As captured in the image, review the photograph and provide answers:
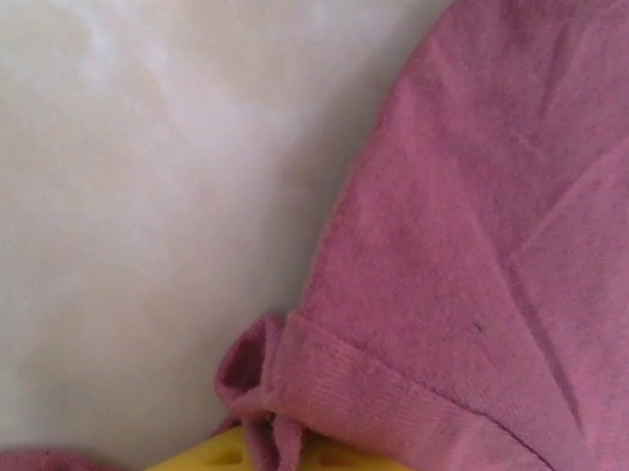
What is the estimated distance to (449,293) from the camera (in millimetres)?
93

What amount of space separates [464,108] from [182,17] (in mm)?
42

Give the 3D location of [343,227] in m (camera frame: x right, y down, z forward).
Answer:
(0.004, -0.001, 0.085)

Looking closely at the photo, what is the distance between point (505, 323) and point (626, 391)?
0.113ft

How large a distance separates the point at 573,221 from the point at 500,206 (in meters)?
0.01

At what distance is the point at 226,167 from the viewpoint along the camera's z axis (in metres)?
0.08

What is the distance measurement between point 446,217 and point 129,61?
5.0cm

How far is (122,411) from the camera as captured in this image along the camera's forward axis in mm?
85

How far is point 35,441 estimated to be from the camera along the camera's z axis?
3.23 inches

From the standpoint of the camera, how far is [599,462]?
0.12 metres

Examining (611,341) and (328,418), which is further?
(611,341)

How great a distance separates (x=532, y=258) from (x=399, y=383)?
0.101 feet

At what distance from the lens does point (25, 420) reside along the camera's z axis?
0.08 meters

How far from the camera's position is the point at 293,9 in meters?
0.08

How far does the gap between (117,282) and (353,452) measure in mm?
40

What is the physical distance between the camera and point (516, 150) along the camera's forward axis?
9.4 centimetres

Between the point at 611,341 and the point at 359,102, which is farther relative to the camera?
the point at 611,341

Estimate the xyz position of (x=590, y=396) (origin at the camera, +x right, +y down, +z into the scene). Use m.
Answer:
(0.050, 0.029, 0.111)

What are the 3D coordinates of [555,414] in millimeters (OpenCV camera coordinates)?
(43, 32, 107)

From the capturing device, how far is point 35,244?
2.99 inches

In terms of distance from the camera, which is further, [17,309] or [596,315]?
[596,315]
